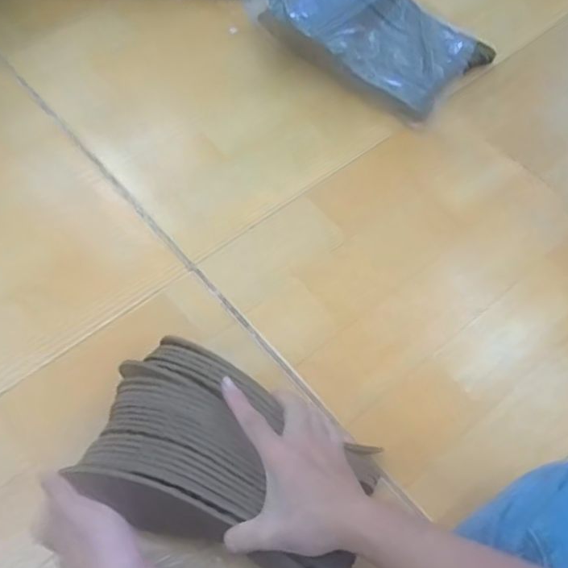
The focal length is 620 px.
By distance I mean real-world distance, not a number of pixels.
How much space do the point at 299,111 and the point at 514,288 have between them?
334mm

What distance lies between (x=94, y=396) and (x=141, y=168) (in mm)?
286

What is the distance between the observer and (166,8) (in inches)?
34.58

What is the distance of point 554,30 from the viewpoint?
0.870 meters

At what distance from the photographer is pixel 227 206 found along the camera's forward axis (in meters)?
0.720

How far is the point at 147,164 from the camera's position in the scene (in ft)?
2.440

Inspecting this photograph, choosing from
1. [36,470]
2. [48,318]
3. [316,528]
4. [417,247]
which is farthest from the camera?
[417,247]

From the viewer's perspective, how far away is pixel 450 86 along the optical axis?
81.5 cm

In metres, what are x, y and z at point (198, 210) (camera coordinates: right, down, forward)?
(-0.098, -0.083, 0.718)

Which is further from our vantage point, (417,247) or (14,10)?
(14,10)

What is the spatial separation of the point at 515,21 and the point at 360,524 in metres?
0.773

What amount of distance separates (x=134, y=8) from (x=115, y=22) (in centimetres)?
3.8

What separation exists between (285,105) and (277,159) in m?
0.086

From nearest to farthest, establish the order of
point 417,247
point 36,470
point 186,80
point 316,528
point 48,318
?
point 316,528
point 36,470
point 48,318
point 417,247
point 186,80

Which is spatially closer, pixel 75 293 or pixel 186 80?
pixel 75 293

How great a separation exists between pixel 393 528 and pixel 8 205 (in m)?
0.534

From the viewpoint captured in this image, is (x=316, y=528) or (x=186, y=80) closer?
(x=316, y=528)

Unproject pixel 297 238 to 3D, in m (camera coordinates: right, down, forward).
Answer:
(0.015, -0.051, 0.704)

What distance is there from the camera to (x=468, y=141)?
80.5 cm

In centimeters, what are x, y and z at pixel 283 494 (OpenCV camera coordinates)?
(-0.1, 15.6, 44.6)

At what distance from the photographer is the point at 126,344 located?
614 mm

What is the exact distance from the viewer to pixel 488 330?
0.650 m

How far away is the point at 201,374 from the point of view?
517 mm
